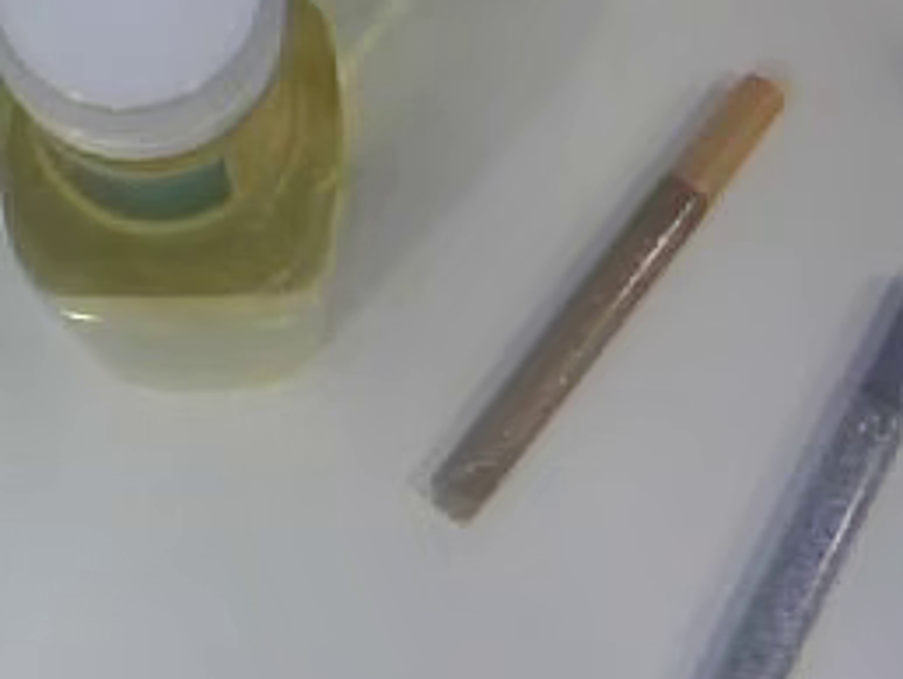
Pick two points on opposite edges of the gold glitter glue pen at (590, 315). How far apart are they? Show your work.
Physical size ~ 13.1 cm
Opposite edges: (445, 508), (769, 81)
Apparent size = sqrt((769 - 445)**2 + (508 - 81)**2) = 536 px
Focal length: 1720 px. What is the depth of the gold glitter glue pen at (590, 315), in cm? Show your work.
Distance from the camera = focal length * physical size / apparent size = 1720 * 13.1 / 536 = 42.0 cm
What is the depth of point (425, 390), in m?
0.422
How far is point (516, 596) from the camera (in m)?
0.415
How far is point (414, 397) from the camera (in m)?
0.422
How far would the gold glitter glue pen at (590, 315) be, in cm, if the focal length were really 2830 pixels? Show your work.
Distance from the camera = focal length * physical size / apparent size = 2830 * 13.1 / 536 = 69.2 cm
